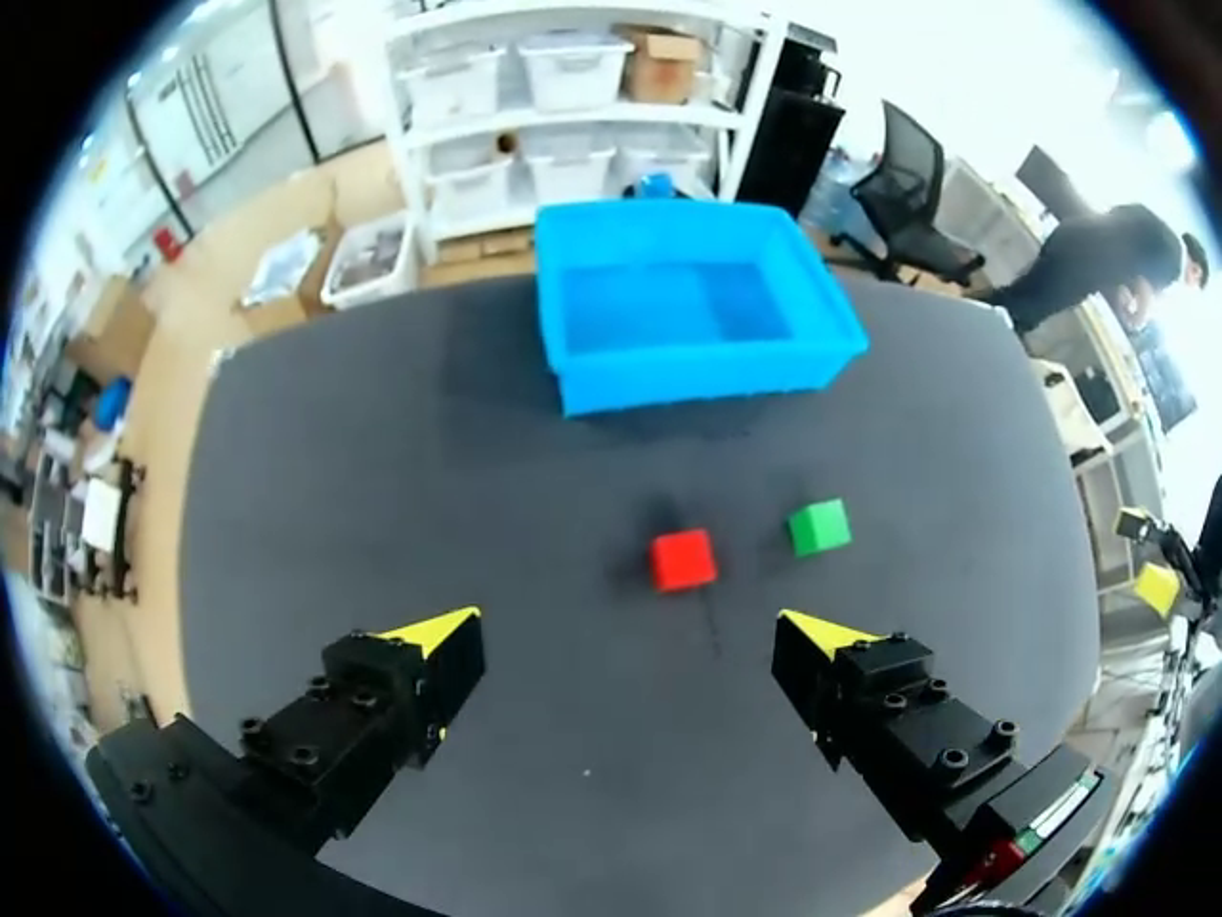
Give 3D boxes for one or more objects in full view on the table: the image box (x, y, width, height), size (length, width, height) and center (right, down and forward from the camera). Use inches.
- green cube: [789, 499, 63, 59]; [1.5, 1.3, 1.1]; [5.6, 1.9, 9.8] in
- blue plastic bin: [537, 199, 332, 217]; [9.2, 6.9, 2.8]; [2.5, -5.1, 11.6] in

